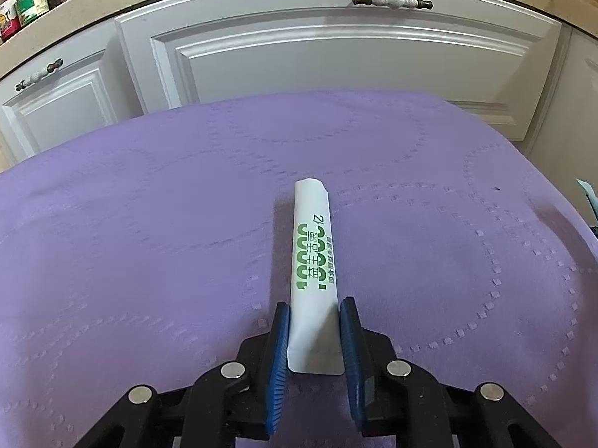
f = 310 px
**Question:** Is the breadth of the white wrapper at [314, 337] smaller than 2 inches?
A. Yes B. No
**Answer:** A

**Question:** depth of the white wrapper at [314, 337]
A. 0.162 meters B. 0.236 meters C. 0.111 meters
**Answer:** C

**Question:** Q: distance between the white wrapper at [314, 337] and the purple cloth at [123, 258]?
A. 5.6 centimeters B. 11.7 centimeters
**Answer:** B

